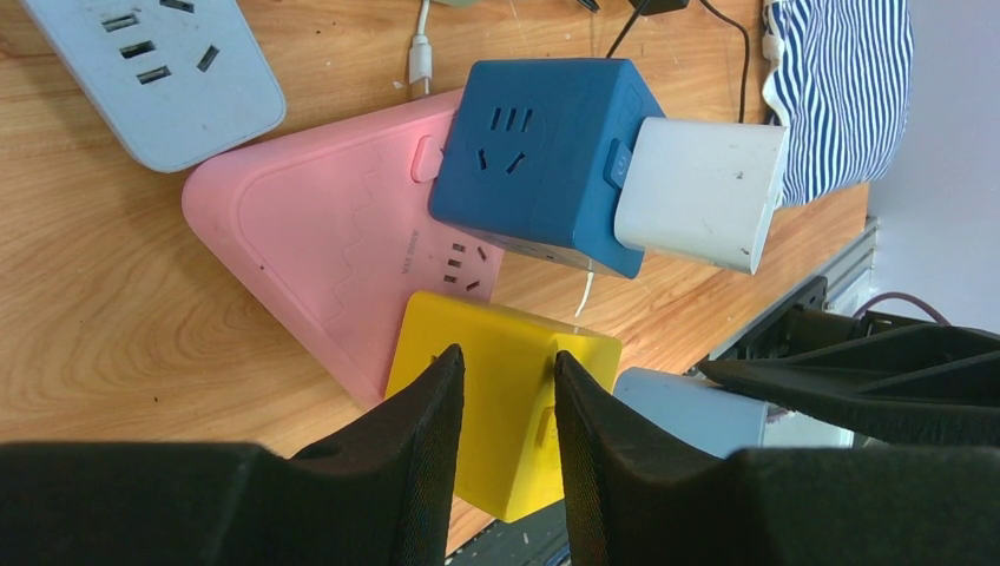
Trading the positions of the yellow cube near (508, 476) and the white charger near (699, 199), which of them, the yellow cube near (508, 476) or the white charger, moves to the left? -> The white charger.
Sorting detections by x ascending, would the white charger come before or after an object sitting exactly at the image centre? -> After.
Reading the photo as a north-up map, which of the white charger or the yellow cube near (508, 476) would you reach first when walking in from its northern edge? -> The white charger.
